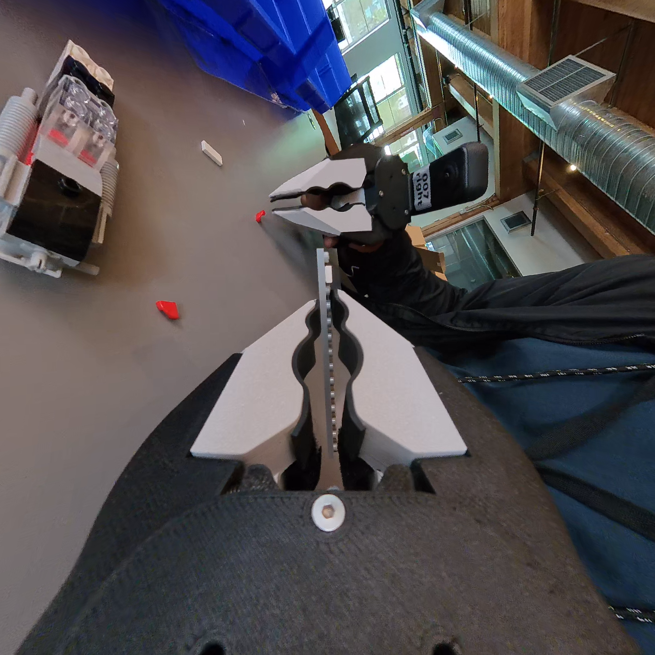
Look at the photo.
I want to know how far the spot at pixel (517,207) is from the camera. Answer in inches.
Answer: Roughly 192.8 in from the viewpoint.
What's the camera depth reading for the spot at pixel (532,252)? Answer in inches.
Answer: About 169.6 in from the camera.
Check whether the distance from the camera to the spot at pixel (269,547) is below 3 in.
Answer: Yes.
